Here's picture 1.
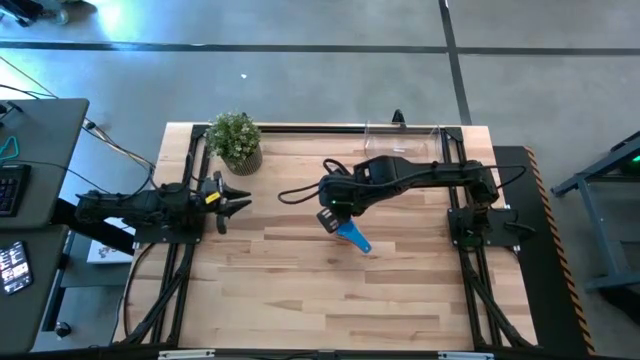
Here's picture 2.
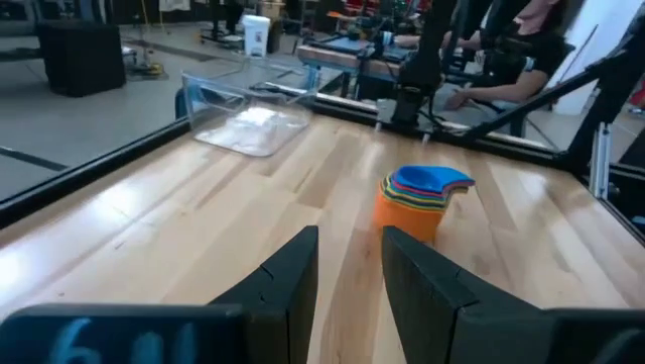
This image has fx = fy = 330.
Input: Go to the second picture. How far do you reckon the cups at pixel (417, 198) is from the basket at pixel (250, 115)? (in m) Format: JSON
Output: {"result_m": 0.283}
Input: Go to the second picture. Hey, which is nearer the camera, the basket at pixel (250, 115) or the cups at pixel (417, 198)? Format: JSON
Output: {"result": "cups"}
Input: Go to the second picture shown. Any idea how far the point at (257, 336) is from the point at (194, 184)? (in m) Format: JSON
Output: {"result_m": 0.423}
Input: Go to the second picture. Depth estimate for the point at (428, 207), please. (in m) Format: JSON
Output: {"result_m": 0.358}
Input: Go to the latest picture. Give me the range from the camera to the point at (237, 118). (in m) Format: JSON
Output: {"result_m": 0.505}
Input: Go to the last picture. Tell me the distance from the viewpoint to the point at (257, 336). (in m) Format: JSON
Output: {"result_m": 0.040}
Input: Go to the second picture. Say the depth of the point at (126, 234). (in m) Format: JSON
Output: {"result_m": 0.331}
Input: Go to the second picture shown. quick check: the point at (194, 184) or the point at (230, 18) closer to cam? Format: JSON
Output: {"result": "point at (194, 184)"}
